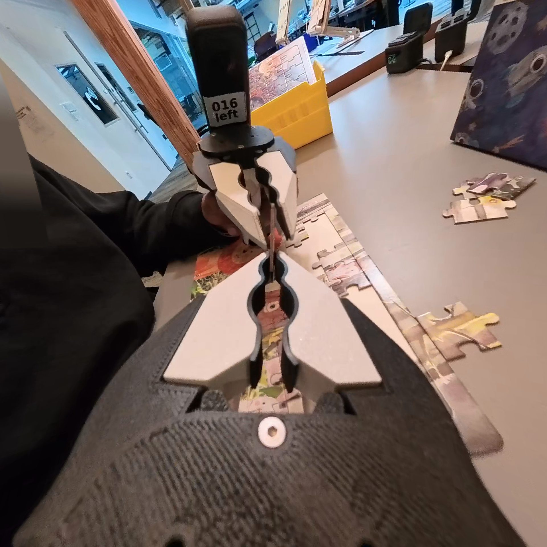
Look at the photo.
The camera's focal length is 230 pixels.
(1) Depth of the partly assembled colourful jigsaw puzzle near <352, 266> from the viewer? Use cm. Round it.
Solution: around 22 centimetres
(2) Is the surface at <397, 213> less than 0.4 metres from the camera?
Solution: yes
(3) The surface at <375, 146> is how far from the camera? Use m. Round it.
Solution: around 0.36 metres
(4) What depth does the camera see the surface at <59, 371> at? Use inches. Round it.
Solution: around 9 inches
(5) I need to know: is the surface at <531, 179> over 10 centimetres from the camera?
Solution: yes
